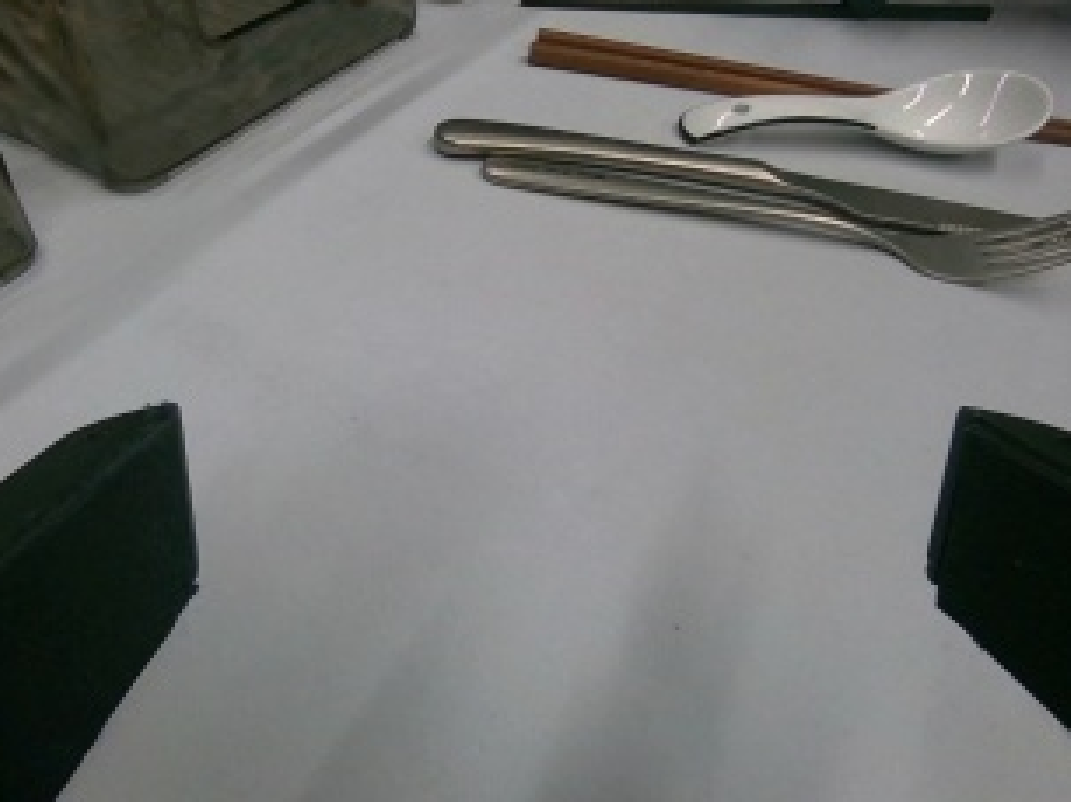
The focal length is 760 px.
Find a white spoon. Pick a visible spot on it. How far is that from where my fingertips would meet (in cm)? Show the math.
Where the fingertips would meet: pixel (558, 432), depth ≈ 11.4 cm
White spoon: pixel (964, 110), depth ≈ 27.5 cm
Ahead = object depth − fingertip depth = 27.5 − 11.4 = 16.1 cm
Right of the fingertips ≈ 16.2 cm
Down from the fingertips ≈ -10.7 cm
Distance = √(ahead² + right² + down²) = √(16.1² + 16.2² + (-10.7)²) = 25.2 cm
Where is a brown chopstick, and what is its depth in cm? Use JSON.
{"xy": [561, 50], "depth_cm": 29.7}
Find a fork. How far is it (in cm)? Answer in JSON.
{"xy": [1030, 246], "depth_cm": 23.2}
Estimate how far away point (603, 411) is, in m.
0.183
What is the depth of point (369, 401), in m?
0.178
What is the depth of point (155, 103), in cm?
21.0
